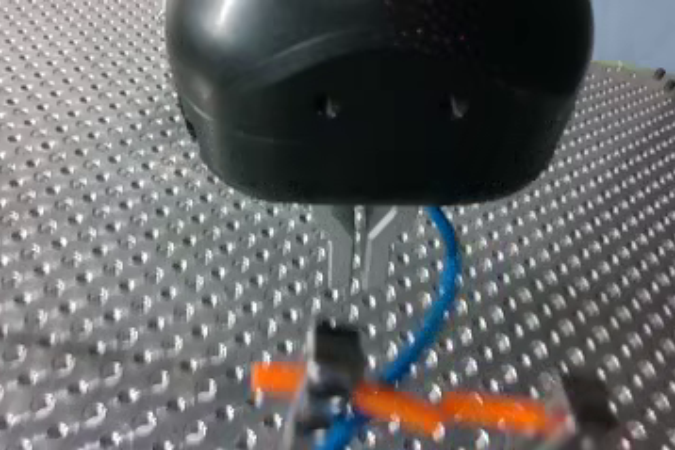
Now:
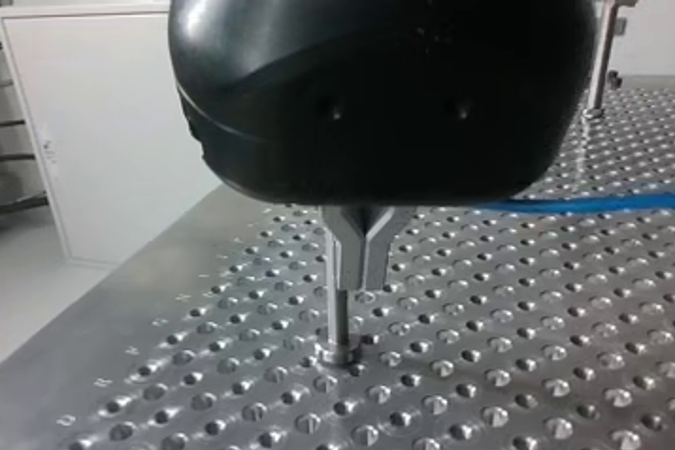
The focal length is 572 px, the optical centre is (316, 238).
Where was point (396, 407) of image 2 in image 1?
out of view
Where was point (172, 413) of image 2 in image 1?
out of view
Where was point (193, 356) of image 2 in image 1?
out of view
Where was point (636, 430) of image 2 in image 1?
out of view
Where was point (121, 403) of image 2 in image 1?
out of view
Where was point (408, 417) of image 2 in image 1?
out of view
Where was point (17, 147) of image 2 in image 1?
out of view
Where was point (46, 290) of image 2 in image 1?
out of view
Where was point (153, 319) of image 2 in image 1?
out of view
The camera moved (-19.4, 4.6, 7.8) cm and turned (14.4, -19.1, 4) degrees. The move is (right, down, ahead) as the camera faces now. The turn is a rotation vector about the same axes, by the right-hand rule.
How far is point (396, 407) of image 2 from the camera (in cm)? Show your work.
In image 1: out of view, so can't triangulate
Depth ≈ 20.1 cm
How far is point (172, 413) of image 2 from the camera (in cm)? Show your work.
In image 1: out of view, so can't triangulate
Depth ≈ 20.5 cm
